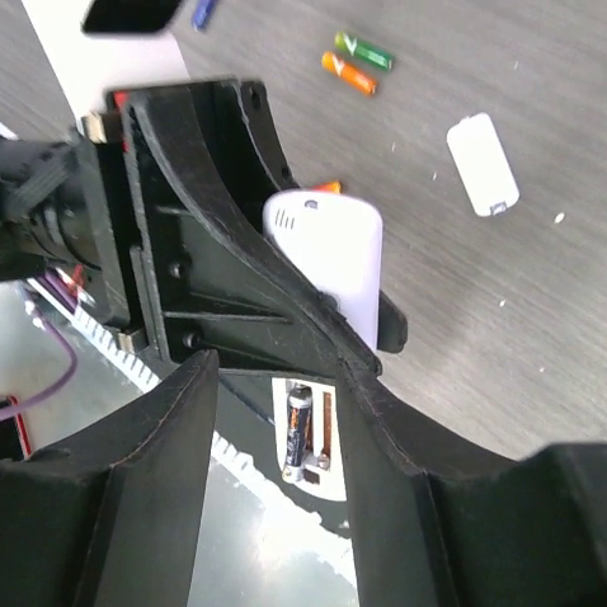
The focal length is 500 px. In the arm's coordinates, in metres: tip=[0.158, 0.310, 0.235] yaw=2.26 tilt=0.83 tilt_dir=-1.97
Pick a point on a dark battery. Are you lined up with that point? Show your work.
Dark battery: at (300, 396)
Spot straight below the gripper: (313, 344)
Error right in the picture ≈ -0.016 m
Error up in the picture ≈ -0.029 m
Picture right, in the arm's axes = (cos(yaw), sin(yaw)) = (cos(2.26), sin(2.26)) = (-0.636, 0.772)
Picture up, in the arm's axes = (-sin(yaw), cos(yaw)) = (-0.772, -0.636)
Move = error right × picture right + error up × picture up = -0.016 × (-0.636, 0.772) + (-0.029) × (-0.772, -0.636) = (0.033, 0.006) m
Goal = tip + move = (0.158, 0.310) + (0.033, 0.006) = (0.191, 0.316) m
Length of the move = √(0.033² + 0.006²) = 0.034 m
Lined up (within 0.02 m)? 0.034 ≥ 0.02, so no
